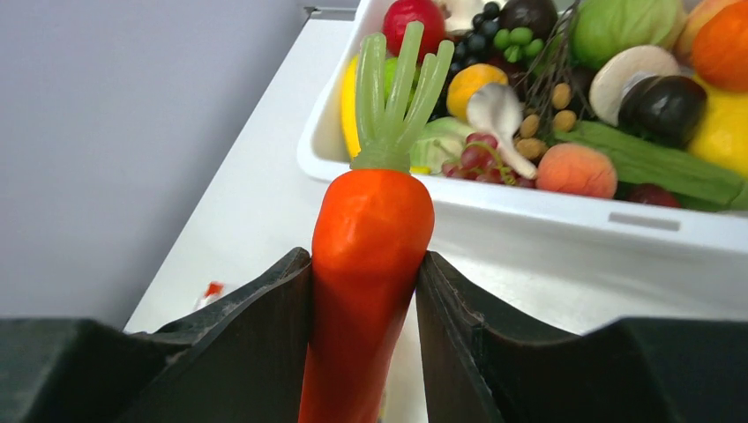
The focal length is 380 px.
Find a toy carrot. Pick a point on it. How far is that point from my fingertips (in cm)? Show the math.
Where the fingertips would meet: pixel (364, 256), depth ≈ 14.9 cm
Toy carrot: pixel (375, 220), depth ≈ 12.0 cm
Forward = object depth - fingertip depth = 12.0 - 14.9 = -2.9 cm
Right of the fingertips ≈ 0.4 cm
Down from the fingertips ≈ -1.5 cm
Straight-line distance = sqrt(forward^2 + right^2 + down^2) = sqrt((-2.9)^2 + 0.4^2 + (-1.5)^2) = 3.3 cm
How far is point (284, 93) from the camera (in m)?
0.698
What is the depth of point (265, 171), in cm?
64.5
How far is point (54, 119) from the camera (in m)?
0.521
